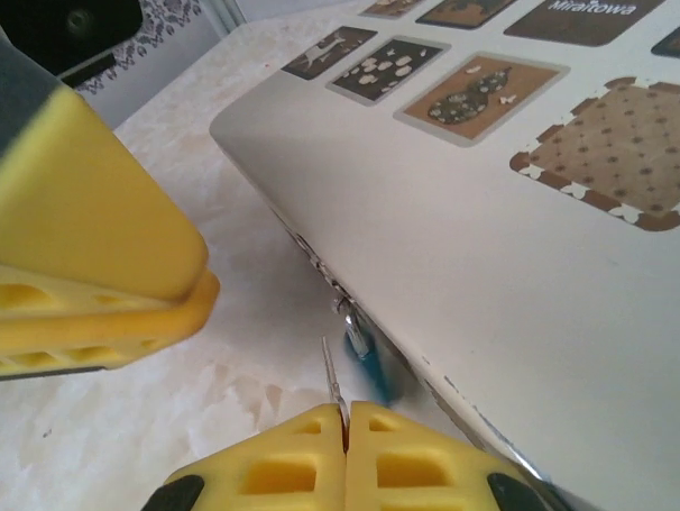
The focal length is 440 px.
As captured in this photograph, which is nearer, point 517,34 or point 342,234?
point 342,234

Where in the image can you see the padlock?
[369, 366]

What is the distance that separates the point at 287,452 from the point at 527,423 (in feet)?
0.124

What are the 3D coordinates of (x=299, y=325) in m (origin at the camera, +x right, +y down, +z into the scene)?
(-0.020, 0.034, 0.217)

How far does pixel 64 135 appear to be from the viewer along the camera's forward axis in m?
0.072

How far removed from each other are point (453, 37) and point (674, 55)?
2.96 inches

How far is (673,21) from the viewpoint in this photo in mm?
115

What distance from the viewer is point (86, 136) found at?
7.5cm

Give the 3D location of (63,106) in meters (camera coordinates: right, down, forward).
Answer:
(-0.046, -0.025, 0.074)

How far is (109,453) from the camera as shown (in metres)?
0.212

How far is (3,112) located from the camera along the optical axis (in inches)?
2.79

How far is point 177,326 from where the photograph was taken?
0.328 feet

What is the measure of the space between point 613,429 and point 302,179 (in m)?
0.107

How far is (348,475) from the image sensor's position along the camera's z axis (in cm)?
6.4

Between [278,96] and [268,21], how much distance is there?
504 mm

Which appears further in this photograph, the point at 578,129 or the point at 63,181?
the point at 578,129

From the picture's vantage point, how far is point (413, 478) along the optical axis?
73 mm

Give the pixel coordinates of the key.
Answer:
(330, 374)

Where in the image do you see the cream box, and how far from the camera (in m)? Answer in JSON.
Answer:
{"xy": [518, 245], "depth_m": 0.088}

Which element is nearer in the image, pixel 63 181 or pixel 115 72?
pixel 63 181
